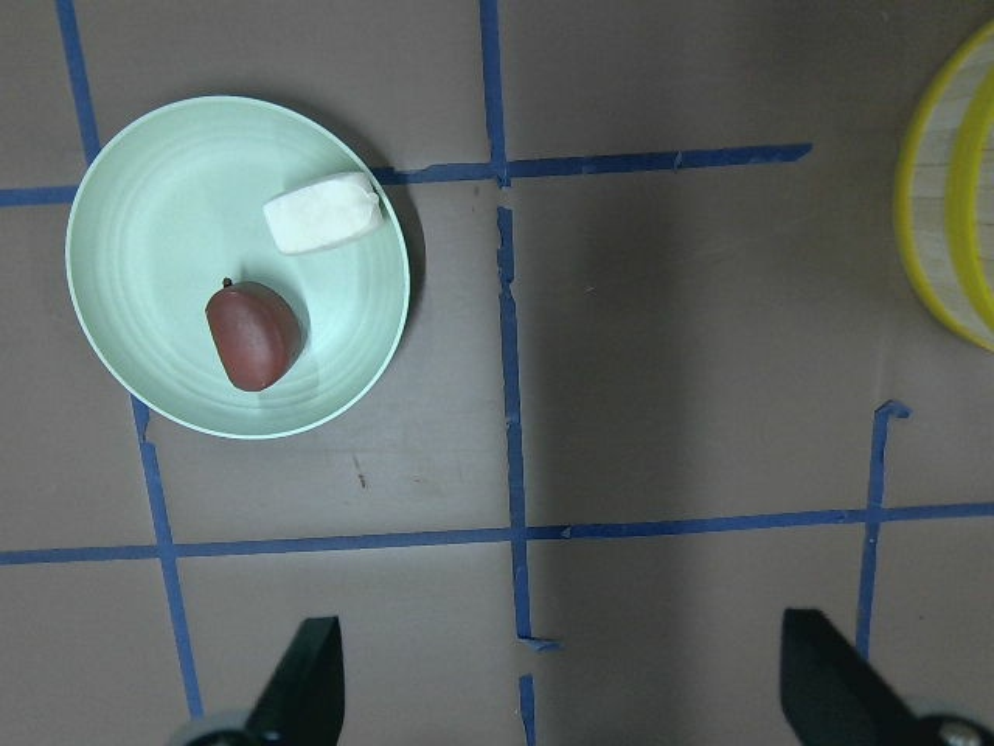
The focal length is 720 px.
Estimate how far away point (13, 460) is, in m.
0.476
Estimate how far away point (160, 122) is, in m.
0.400
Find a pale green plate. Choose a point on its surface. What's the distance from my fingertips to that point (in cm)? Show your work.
Where the fingertips would meet: at (557, 634), depth ≈ 16.0 cm
Pale green plate: at (166, 221), depth ≈ 43.2 cm
Ahead = object depth − fingertip depth = 43.2 − 16.0 = 27.2 cm
Right of the fingertips ≈ -21.3 cm
Down from the fingertips ≈ -15.0 cm
Straight-line distance = √(ahead² + right² + down²) = √(27.2² + (-21.3)² + (-15.0)²) = 37.7 cm
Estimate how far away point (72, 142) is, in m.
0.425
